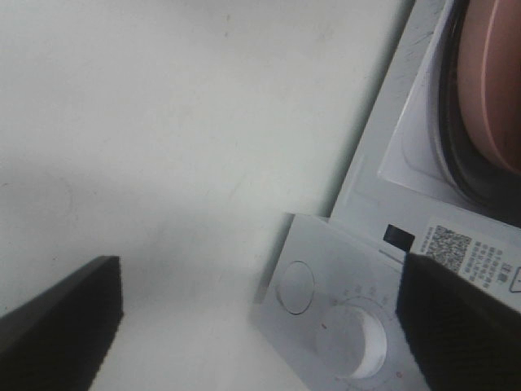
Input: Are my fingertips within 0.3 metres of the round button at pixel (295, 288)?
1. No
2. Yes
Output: 2
